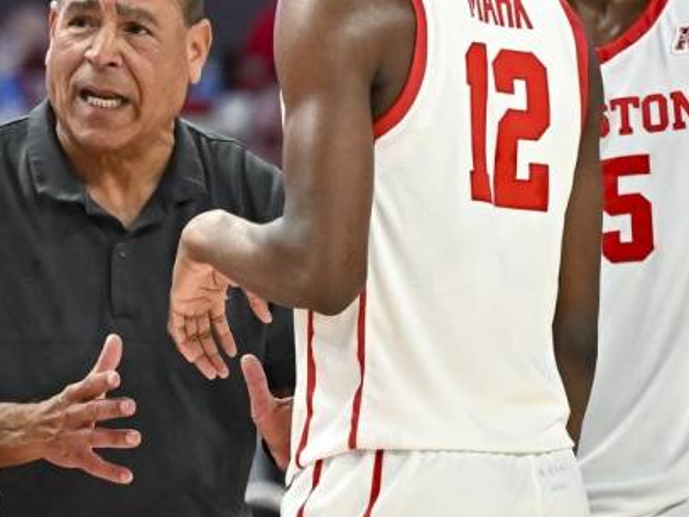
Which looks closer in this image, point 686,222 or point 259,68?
point 686,222

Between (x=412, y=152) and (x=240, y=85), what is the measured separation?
9425 mm

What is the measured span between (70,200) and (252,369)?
3.25ft

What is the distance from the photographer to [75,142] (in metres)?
9.23

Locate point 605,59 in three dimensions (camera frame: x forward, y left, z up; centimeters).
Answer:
(835, -50, 38)

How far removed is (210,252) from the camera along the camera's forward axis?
7.07m

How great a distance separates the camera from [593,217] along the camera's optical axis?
24.5ft

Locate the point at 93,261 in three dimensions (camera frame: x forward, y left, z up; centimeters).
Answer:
(917, 53, -1)

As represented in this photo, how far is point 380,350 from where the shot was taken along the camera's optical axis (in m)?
6.94

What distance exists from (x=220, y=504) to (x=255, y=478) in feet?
12.5

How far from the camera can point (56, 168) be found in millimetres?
9234

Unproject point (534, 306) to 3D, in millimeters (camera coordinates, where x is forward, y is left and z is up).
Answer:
(7142, -310, -78)

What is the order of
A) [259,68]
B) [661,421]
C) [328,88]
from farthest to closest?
[259,68] > [661,421] > [328,88]

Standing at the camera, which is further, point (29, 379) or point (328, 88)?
point (29, 379)

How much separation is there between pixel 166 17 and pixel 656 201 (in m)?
1.45

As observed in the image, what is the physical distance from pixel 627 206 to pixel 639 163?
9cm

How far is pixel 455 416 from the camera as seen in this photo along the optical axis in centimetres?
694

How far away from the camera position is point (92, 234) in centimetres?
921

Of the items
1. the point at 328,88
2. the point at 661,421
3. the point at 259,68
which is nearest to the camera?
the point at 328,88

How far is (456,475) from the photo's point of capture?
6.91m

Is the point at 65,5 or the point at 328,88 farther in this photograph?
the point at 65,5

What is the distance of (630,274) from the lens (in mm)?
8149

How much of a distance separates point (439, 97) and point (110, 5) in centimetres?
229
